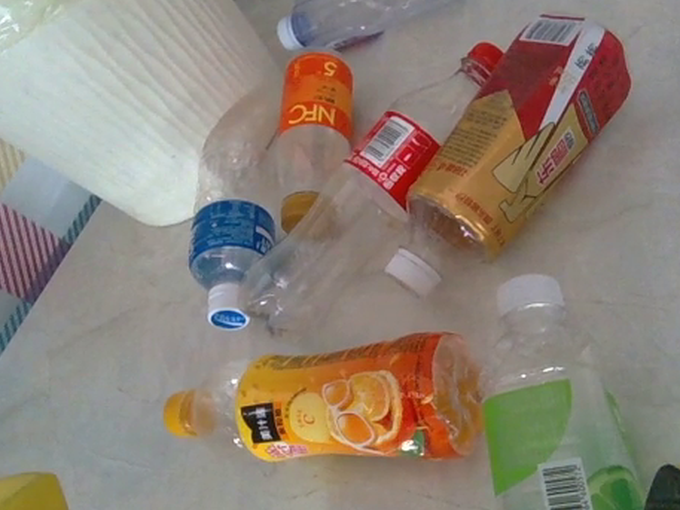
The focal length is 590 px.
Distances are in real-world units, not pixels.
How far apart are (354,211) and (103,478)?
0.936 feet

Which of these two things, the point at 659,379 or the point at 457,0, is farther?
the point at 457,0

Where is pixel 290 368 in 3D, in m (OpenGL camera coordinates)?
(-0.027, -0.063, -0.326)

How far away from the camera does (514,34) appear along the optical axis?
454 mm

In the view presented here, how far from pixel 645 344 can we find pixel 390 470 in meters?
0.150

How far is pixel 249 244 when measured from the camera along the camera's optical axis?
0.424m

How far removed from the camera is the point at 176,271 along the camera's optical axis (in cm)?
53.6

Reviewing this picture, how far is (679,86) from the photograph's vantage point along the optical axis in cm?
35.2

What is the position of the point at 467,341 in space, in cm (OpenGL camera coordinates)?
(7.5, -5.1, -33.9)

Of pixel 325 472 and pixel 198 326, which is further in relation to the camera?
pixel 198 326

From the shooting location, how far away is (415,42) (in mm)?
518

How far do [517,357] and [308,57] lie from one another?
1.037 feet

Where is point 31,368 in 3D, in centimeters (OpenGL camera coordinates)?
(-31.3, -11.5, -58.9)

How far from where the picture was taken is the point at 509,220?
0.328 m

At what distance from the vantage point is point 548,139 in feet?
1.059

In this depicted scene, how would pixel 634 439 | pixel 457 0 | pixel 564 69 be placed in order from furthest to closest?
pixel 457 0 > pixel 564 69 > pixel 634 439

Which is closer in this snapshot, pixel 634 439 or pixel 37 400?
pixel 634 439

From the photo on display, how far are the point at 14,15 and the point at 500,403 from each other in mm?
379

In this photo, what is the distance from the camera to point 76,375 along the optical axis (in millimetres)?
538

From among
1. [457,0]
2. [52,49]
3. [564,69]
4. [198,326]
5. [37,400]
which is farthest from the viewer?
[37,400]

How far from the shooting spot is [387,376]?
28.1 centimetres

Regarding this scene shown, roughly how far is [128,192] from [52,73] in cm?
13.4

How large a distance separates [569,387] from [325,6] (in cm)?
44.3
